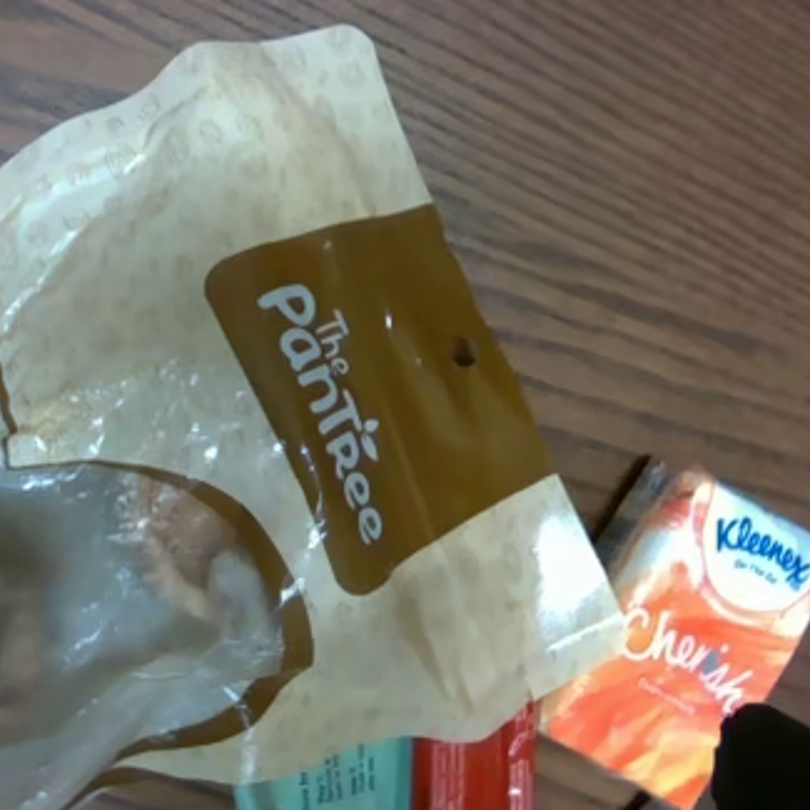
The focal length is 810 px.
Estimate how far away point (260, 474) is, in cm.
15.5
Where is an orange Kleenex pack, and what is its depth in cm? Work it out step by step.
Location: (716, 621)
Endpoints: (597, 763), (748, 499)
Span in the image = √((748 − 597)² + (763 − 499)²) = 304 px
Actual span ≈ 7.3 cm
Distance = focal length × actual span / span in the image = 810 × 7.3 / 304 = 19.5 cm
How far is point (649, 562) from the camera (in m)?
0.190
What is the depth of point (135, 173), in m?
0.158
